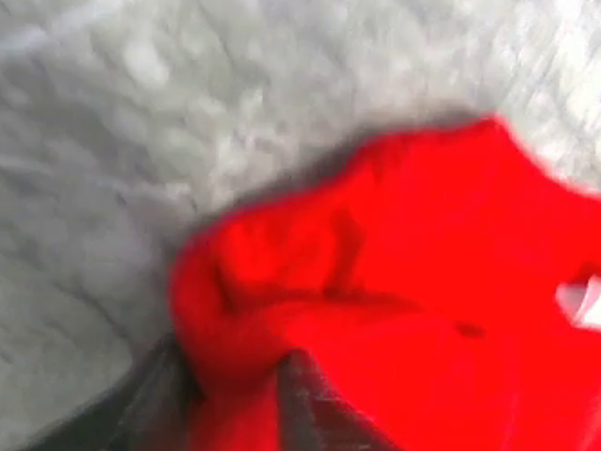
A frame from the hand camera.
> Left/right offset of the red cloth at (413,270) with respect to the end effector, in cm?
right: 4.2 cm
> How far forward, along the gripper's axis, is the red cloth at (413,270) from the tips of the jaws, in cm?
about 2.7 cm
